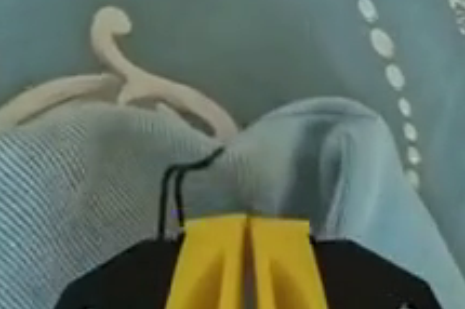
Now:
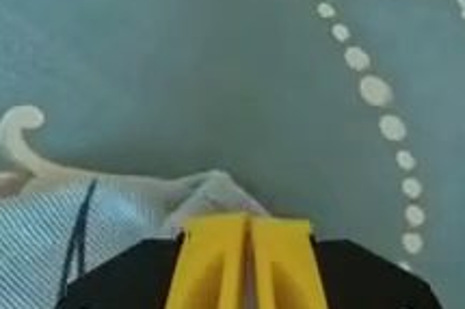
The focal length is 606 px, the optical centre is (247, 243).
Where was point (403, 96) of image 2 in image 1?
[400, 49]
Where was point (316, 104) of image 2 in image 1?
[341, 47]
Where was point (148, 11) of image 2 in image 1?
out of view
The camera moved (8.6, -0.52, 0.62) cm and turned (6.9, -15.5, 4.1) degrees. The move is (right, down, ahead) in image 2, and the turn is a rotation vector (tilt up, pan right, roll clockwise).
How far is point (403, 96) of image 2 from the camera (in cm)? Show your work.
In image 1: (400, 49)
Lens distortion: too large to triangulate
Estimated depth ≈ 29.4 cm
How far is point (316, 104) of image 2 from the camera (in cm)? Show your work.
In image 1: (341, 47)
Lens distortion: too large to triangulate
Estimated depth ≈ 26.6 cm
